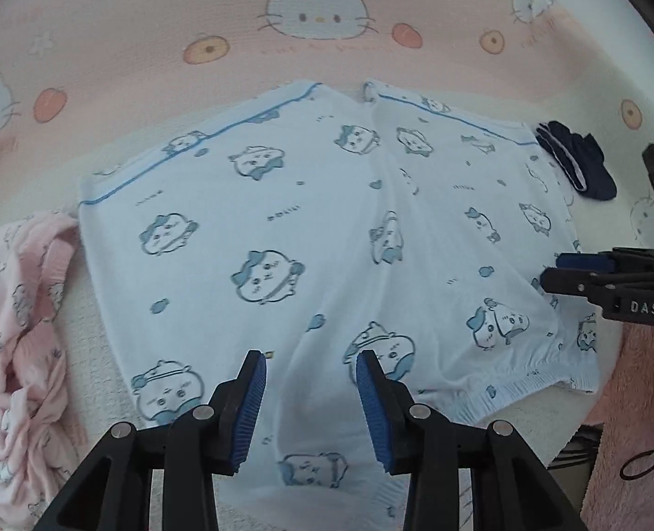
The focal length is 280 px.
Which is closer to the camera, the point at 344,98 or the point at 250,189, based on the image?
the point at 250,189

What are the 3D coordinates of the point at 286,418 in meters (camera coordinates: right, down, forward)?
(-0.020, 0.079, 0.132)

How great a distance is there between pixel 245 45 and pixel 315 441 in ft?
1.55

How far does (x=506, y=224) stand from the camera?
0.22 metres

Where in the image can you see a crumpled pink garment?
(6,361)

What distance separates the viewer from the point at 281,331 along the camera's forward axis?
0.15m

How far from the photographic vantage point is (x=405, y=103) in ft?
0.94

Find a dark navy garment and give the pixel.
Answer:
(579,161)

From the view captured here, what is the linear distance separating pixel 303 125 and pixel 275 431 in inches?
9.58

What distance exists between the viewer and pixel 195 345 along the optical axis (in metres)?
0.14

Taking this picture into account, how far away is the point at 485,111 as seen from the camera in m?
0.32

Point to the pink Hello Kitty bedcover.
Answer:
[130,48]

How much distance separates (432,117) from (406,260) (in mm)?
205

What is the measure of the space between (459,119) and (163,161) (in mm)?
328

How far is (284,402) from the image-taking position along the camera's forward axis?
13.6 centimetres

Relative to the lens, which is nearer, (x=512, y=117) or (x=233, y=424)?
(x=233, y=424)

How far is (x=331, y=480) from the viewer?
118 millimetres

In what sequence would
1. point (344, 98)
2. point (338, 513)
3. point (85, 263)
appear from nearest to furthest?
1. point (338, 513)
2. point (85, 263)
3. point (344, 98)

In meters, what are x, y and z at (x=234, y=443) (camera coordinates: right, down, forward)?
(-0.024, 0.048, 0.062)

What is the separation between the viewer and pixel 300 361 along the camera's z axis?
5.80 inches
